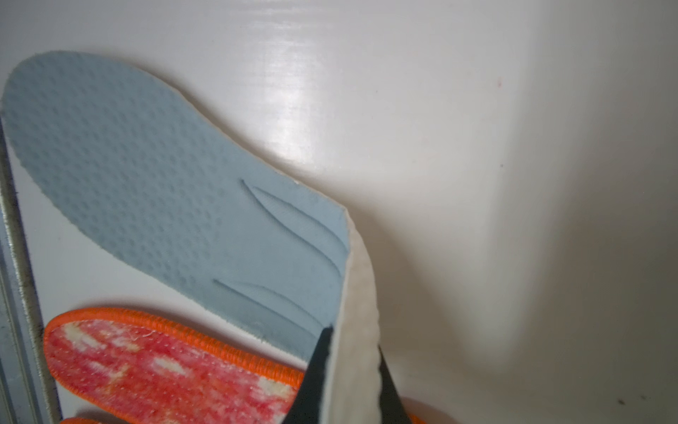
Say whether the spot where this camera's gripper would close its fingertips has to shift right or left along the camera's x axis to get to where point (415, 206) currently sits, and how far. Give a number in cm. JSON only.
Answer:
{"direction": "right", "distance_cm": 2.6}

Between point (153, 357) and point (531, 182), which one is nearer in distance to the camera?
point (531, 182)

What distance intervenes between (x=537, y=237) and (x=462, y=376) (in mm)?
61

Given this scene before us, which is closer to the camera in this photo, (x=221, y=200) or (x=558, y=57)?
(x=558, y=57)

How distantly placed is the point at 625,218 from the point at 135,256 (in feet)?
0.639

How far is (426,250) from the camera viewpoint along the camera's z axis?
3.59 inches

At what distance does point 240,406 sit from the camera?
12.0 cm

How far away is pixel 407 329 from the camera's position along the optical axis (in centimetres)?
10.0

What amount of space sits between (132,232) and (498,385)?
0.171m

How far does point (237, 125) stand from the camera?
9.4 centimetres

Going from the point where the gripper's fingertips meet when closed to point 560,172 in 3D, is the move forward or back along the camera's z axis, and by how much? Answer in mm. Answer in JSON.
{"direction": "back", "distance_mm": 17}

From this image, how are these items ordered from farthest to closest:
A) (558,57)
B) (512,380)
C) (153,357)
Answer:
(153,357) → (512,380) → (558,57)

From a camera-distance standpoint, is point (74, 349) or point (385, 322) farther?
point (74, 349)

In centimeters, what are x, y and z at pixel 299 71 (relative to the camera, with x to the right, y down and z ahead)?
(-1.6, -4.6, 8.6)

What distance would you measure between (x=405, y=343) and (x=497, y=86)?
9.6cm

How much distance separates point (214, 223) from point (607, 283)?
0.487ft

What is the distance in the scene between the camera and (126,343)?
0.413 ft

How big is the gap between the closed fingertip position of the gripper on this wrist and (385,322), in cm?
1.8

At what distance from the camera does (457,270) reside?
0.091m

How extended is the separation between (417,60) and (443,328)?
0.309 ft

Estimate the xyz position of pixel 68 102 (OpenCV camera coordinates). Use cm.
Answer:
(-11.7, -4.1, 10.1)

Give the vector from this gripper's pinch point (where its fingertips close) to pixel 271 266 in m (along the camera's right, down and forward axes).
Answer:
(-0.032, -0.027, 0.006)

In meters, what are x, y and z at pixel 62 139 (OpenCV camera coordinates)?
(-0.124, -0.028, 0.104)

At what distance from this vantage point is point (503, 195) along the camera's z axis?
82 millimetres

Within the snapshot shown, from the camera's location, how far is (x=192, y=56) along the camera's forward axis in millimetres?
92

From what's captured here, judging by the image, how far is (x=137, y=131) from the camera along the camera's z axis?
99mm

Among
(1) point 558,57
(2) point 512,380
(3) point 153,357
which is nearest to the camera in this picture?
(1) point 558,57
